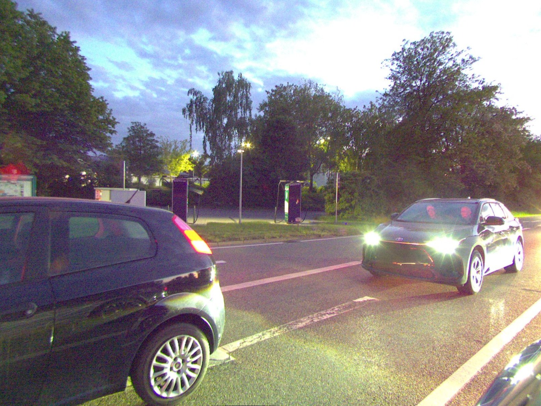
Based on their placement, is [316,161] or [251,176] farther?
[316,161]

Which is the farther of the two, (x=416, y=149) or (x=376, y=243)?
(x=416, y=149)

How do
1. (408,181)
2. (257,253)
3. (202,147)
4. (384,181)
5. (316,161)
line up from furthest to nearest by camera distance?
(316,161) → (202,147) → (384,181) → (408,181) → (257,253)

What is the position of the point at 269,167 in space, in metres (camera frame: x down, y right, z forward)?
(-3.82, -0.13, 37.40)

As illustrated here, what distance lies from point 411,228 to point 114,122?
21421 mm

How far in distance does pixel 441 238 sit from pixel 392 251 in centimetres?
79

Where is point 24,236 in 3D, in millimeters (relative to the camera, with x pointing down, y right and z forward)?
(197, -1499, 1948)

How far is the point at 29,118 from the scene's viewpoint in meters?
23.6

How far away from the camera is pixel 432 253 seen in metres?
5.61

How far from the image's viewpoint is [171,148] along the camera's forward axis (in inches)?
2657

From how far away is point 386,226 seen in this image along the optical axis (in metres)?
6.66

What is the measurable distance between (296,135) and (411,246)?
31.4 meters

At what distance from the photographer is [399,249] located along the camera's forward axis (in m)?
5.96

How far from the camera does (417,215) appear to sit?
811 cm

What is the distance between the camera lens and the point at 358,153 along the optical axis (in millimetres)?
54705

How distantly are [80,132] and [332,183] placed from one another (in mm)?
17065

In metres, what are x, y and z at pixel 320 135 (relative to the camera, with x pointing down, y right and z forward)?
(-8.50, 6.50, 44.24)

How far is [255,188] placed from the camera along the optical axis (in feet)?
117

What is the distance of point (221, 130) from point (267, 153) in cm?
558

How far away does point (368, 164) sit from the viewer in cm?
5824

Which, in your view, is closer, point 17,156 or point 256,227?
point 256,227

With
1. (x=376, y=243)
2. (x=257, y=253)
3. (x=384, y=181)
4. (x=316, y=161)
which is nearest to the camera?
(x=376, y=243)

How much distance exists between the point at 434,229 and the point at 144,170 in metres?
43.4
